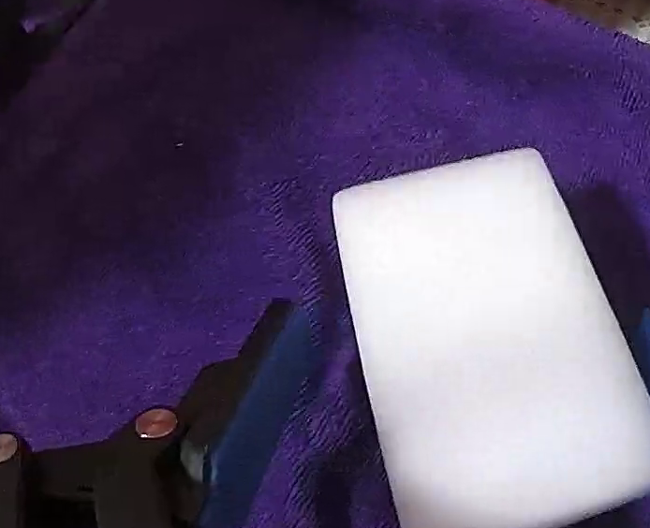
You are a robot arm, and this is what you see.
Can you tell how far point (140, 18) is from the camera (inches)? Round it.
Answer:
Approximately 8 inches
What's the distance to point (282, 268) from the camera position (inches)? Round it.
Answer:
Approximately 6 inches
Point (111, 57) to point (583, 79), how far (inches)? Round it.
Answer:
Approximately 7 inches
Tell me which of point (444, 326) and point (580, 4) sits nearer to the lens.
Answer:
Point (444, 326)
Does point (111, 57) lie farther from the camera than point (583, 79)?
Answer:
Yes
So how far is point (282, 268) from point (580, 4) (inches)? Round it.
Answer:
Approximately 5 inches
